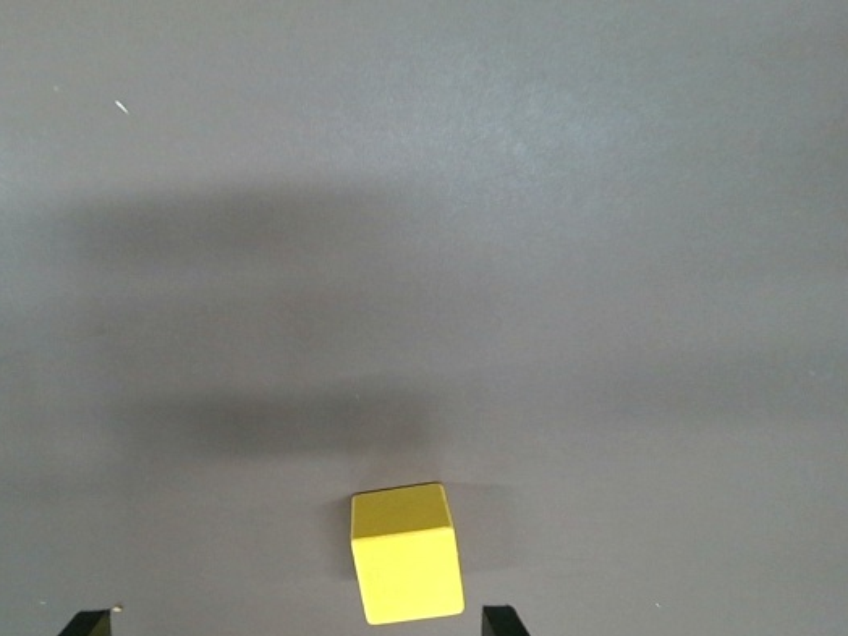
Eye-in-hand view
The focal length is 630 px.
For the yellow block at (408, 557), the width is 2.0 inches.
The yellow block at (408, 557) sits 11.7 inches from the camera.
